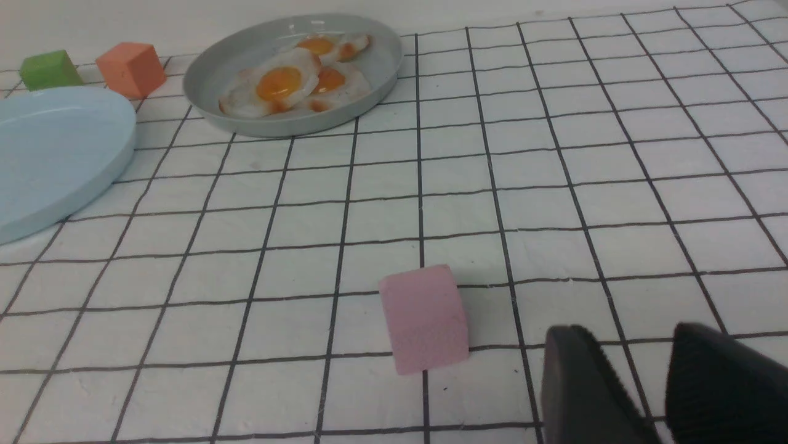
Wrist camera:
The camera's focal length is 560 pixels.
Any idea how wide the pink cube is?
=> Approximately 3.5 cm.
